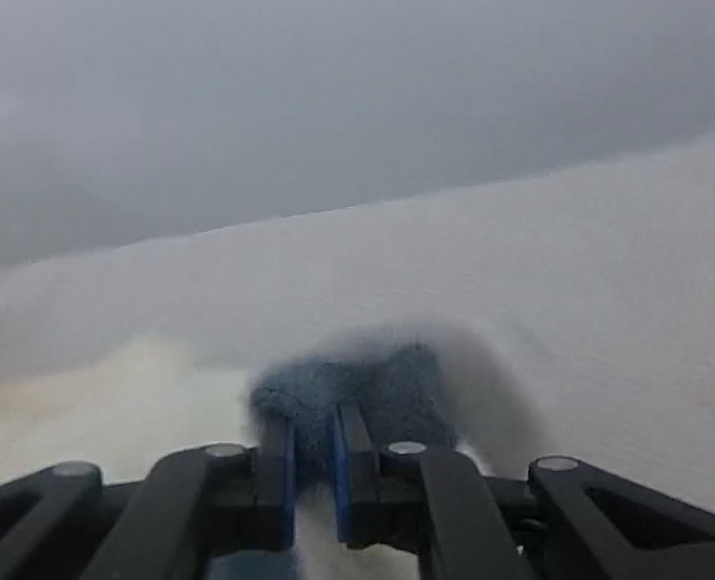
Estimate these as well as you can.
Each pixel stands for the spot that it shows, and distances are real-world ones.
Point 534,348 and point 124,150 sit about 1462 mm from each other.
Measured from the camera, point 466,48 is 1540 mm away.
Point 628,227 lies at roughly 513 mm from the camera.
